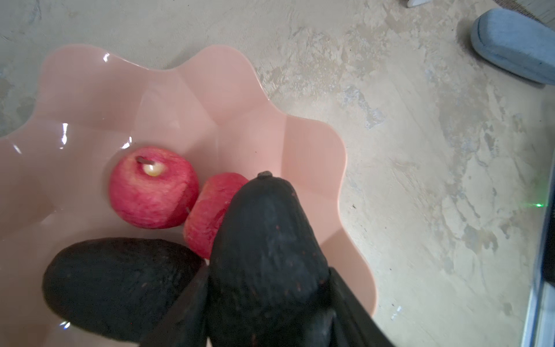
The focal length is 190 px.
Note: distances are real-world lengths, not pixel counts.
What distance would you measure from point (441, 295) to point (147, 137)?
316 millimetres

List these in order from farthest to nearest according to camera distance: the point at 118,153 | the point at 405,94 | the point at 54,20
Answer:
the point at 405,94 > the point at 54,20 > the point at 118,153

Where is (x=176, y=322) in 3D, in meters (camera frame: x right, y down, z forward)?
(-0.029, 0.047, 0.063)

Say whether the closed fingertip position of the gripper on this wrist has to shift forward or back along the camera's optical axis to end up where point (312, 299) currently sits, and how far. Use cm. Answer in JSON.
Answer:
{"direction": "back", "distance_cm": 2.0}

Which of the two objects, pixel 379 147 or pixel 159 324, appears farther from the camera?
pixel 379 147

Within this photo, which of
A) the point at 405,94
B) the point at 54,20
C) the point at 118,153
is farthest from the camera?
the point at 405,94

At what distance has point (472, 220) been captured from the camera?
225 mm

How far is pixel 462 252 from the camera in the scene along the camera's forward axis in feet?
0.70

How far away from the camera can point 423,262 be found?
0.670 ft

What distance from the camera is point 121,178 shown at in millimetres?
118

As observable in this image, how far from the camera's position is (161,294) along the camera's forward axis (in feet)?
0.37

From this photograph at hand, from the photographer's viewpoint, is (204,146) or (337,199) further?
(204,146)

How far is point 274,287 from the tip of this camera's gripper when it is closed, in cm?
2.4

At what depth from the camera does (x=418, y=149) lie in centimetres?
23.1

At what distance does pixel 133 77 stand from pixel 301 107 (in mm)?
153

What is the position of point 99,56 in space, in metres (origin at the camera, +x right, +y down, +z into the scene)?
(-0.105, -0.065, 0.122)

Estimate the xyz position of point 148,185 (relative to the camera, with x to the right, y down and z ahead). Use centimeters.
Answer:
(-7.2, 1.0, 11.8)

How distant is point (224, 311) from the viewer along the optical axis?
0.07 m

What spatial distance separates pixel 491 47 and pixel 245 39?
0.33 m

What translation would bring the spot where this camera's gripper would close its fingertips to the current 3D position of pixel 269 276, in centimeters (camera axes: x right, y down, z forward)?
(0.2, -1.2, -2.1)

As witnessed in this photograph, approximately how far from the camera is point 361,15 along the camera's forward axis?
257 millimetres

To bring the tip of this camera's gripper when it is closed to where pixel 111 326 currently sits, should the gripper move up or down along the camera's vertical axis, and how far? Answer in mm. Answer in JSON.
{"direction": "down", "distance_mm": 31}

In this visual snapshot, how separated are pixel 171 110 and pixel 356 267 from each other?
0.563 feet

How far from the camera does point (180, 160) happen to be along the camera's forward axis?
0.14 meters

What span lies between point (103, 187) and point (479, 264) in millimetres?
377

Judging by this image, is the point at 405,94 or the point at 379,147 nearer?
the point at 379,147

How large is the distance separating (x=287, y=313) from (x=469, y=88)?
0.36 m
